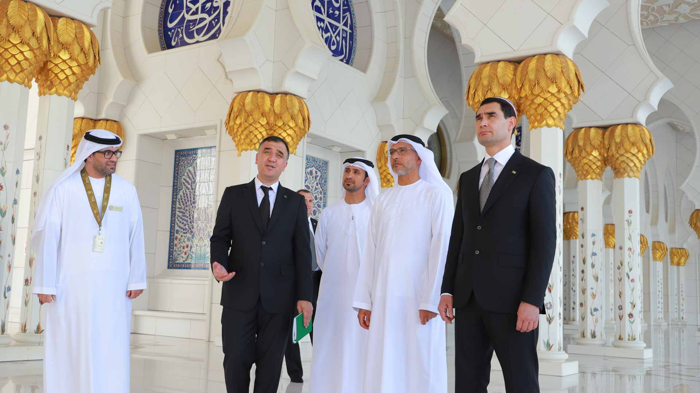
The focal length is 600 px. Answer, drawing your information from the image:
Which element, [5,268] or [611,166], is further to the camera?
[611,166]

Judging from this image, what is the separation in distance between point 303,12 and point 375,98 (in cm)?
184

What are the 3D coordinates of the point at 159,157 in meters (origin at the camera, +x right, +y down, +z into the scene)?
(-2.44, -0.50, 7.66)

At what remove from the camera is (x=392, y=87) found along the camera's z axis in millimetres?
7996

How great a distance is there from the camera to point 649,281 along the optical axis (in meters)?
15.2

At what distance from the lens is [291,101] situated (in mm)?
6324

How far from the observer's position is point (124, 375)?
2.84 meters

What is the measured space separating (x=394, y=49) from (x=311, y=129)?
6.43 ft

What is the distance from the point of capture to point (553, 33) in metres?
4.82

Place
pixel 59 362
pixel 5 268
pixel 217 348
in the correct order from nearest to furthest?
pixel 59 362 < pixel 5 268 < pixel 217 348

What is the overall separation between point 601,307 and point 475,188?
5.91m

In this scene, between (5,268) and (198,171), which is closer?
(5,268)

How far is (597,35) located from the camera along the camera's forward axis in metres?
6.74

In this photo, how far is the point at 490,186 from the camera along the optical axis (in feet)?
7.70

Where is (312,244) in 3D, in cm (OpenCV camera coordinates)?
(-28, 36, 456)

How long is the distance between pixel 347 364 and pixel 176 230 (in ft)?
15.8

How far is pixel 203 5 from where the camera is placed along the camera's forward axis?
7.43 meters

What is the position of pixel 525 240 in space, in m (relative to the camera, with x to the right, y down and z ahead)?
(0.65, 0.16, 2.22)

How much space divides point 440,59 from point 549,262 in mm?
9342

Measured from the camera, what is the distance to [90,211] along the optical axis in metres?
2.84

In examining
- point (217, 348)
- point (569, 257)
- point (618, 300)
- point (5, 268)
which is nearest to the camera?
point (5, 268)

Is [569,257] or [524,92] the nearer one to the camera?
[524,92]

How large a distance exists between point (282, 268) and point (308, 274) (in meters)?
0.13
